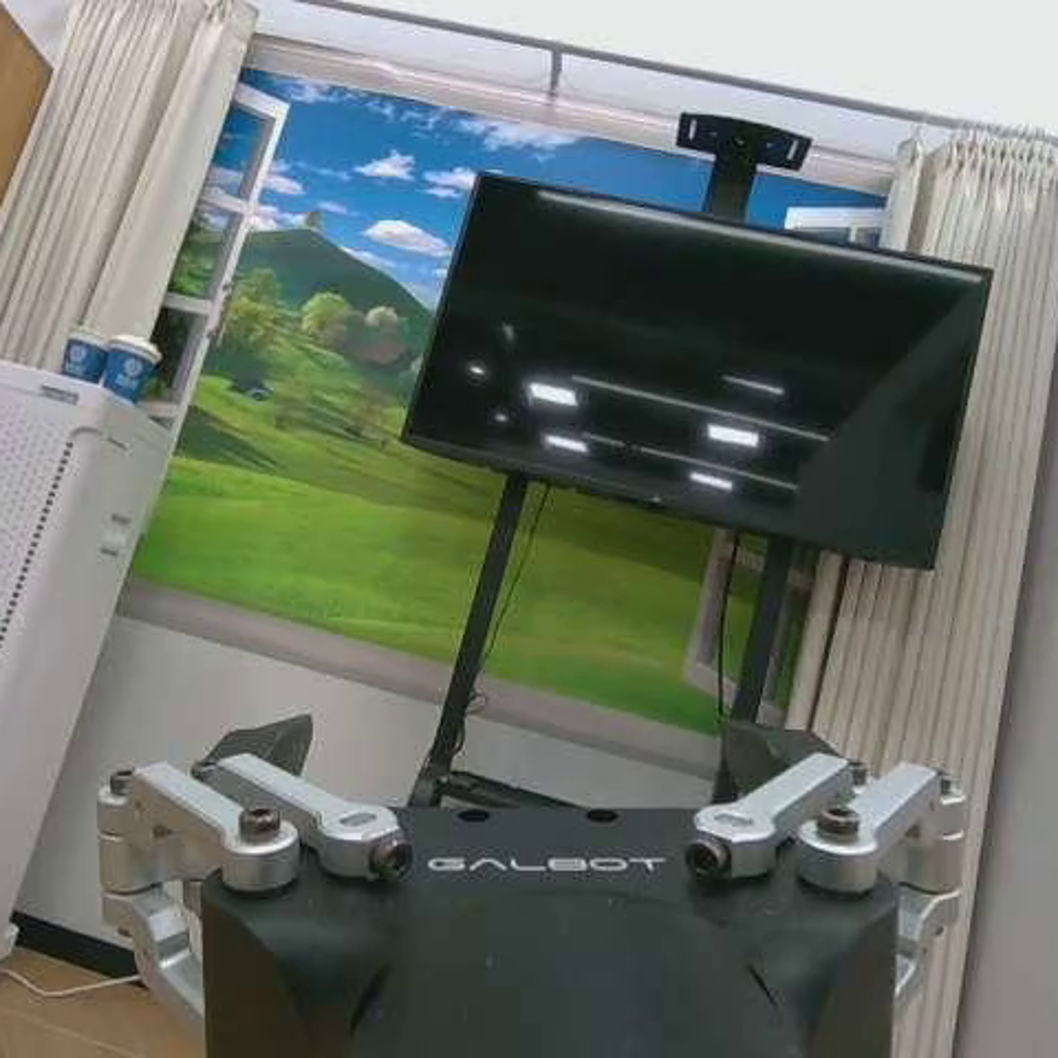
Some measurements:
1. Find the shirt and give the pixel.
I don't see the shirt anywhere in the frame.
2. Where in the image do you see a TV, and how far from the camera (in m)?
695,364, 1.54 meters
